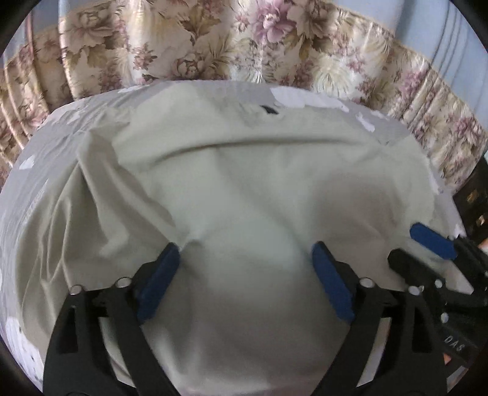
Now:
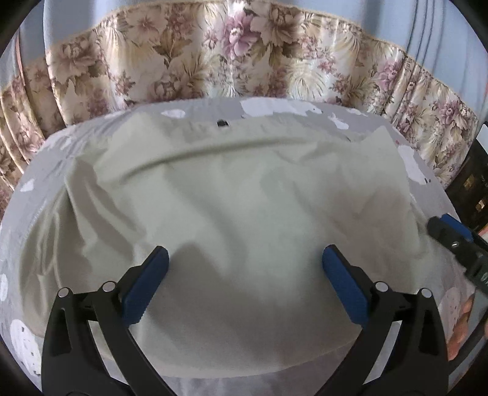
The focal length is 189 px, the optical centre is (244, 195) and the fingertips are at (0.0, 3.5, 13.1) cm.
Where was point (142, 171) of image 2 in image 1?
[180, 154]
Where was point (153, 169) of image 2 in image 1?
[194, 153]
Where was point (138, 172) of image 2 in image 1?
[174, 155]
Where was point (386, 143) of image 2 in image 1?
[416, 151]
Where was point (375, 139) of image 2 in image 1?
[406, 146]
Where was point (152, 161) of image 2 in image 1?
[195, 144]
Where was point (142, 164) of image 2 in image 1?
[182, 146]
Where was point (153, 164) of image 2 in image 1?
[195, 147]
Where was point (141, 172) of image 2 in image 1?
[178, 155]
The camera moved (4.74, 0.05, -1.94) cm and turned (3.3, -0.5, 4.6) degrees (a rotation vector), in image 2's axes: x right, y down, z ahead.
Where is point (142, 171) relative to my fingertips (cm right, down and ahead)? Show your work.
In image 1: (180, 154)
Lens distortion: too large to triangulate
Depth: about 15.1 cm
Right of the camera: about -9.1 cm
Down from the camera: about -2.2 cm
Offset = (right, down, depth) - fingertips = (-9.1, -2.2, 15.1) - (0.0, 3.5, 13.1) = (-9.1, -5.7, 2.0) cm
Would the fingertips close on that exact spot? no
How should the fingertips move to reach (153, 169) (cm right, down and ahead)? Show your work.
In image 1: (194, 153)
Lens distortion: too large to triangulate
Depth: about 15.2 cm
Right of the camera: about -8.0 cm
Down from the camera: about -2.3 cm
Offset = (right, down, depth) - fingertips = (-8.0, -2.3, 15.2) - (0.0, 3.5, 13.1) = (-8.0, -5.8, 2.1) cm
Would the fingertips close on that exact spot? no
